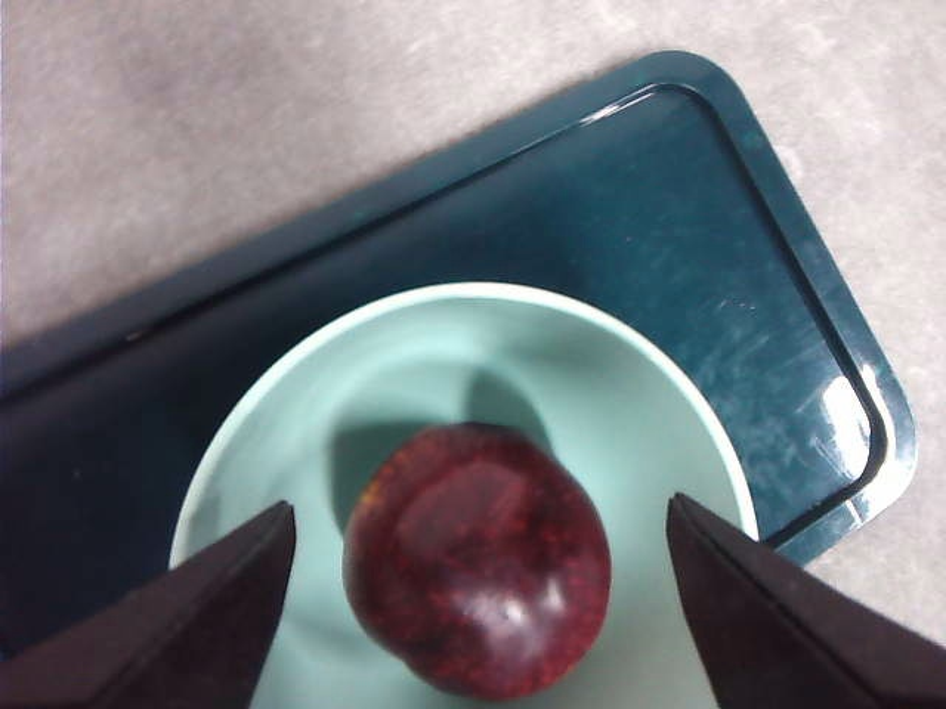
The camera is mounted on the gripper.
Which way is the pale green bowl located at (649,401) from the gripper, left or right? right
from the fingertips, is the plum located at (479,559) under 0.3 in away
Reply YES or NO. NO.
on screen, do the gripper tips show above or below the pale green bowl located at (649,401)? Below.
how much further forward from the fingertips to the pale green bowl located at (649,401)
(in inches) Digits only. 1.7
